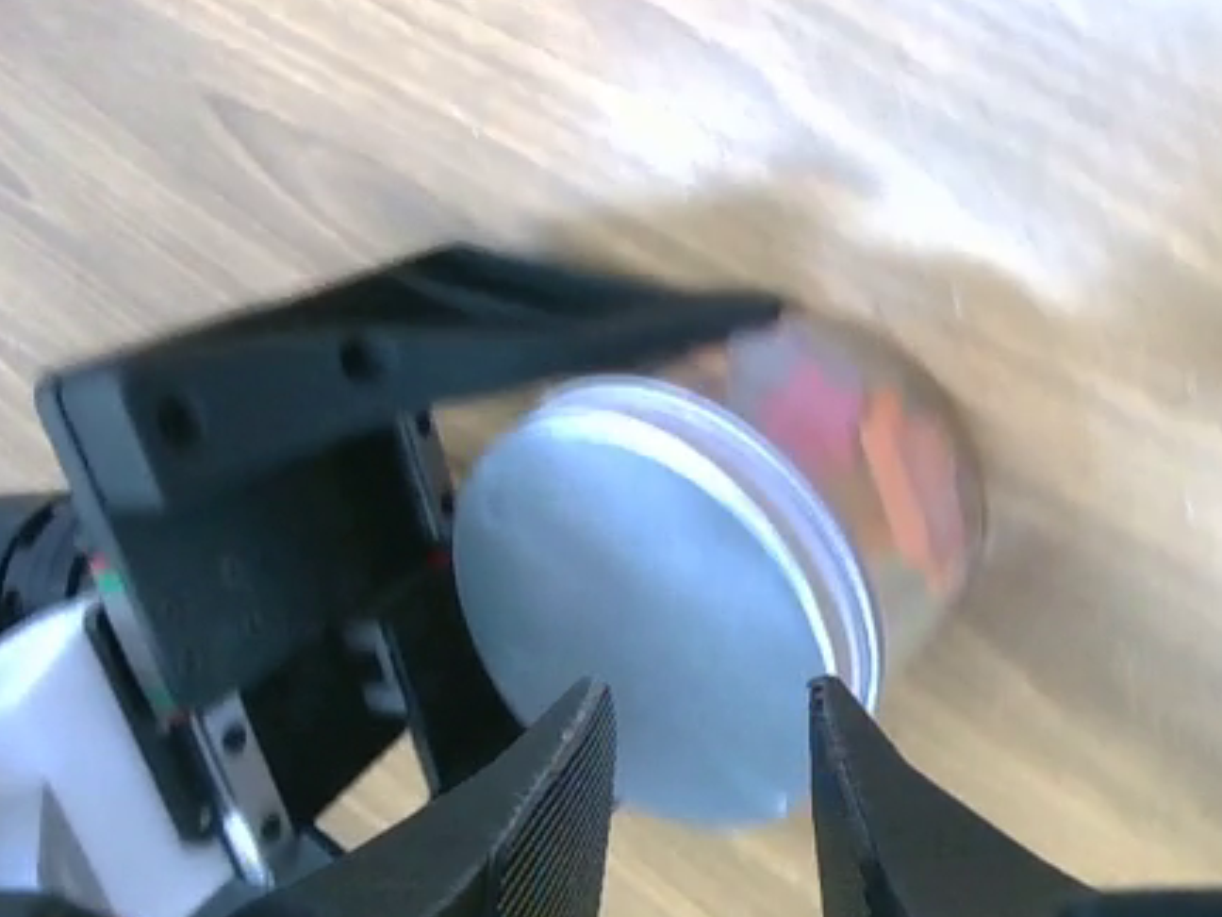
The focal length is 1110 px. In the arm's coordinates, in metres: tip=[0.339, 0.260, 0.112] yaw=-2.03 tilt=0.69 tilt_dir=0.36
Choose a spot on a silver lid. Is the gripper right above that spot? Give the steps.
Silver lid: at (646, 553)
Where the gripper would land: (880, 551)
Error right in the image ≈ -0.030 m
Error up in the image ≈ 0.003 m
Image right, in the arm's axes = (cos(yaw), sin(yaw)) = (cos(-2.03), sin(-2.03)) = (-0.443, -0.896)
Image up, in the arm's axes = (-sin(yaw), cos(yaw)) = (0.896, -0.443)
Move = error right · image right + error up · image up = -0.030 · (-0.443, -0.896) + 0.003 · (0.896, -0.443) = (0.016, 0.026) m
Goal = tip + move = (0.339, 0.260) + (0.016, 0.026) = (0.355, 0.286) m
Distance to move = √(0.016² + 0.026²) = 0.031 m
Lined up (within 0.02 m)? 0.031 ≥ 0.02, so no
